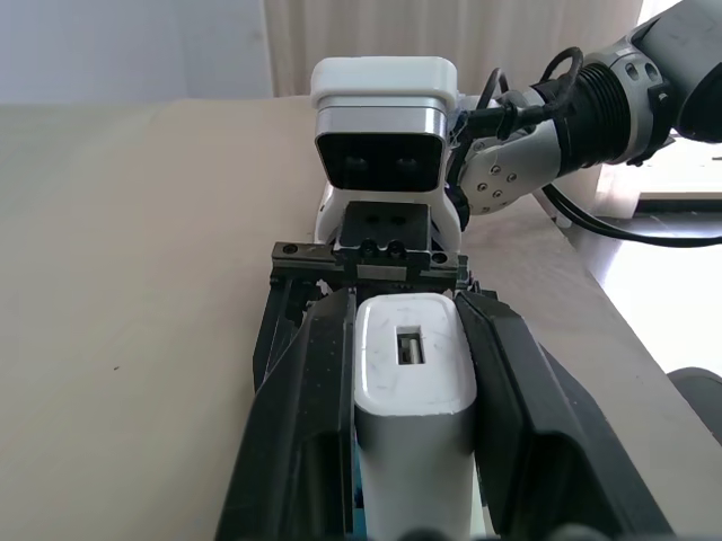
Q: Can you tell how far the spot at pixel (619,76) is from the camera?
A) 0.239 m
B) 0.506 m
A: A
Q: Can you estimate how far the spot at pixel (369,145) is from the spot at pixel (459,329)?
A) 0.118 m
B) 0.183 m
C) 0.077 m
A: C
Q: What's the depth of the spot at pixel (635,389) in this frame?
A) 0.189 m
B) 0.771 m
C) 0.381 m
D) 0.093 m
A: A
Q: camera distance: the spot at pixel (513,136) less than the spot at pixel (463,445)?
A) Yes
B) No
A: B
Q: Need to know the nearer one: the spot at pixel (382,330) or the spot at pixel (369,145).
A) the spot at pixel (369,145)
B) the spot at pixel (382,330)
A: B
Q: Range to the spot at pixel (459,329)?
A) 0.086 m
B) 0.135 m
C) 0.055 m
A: A
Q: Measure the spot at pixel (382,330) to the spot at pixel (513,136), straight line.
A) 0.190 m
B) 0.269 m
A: A
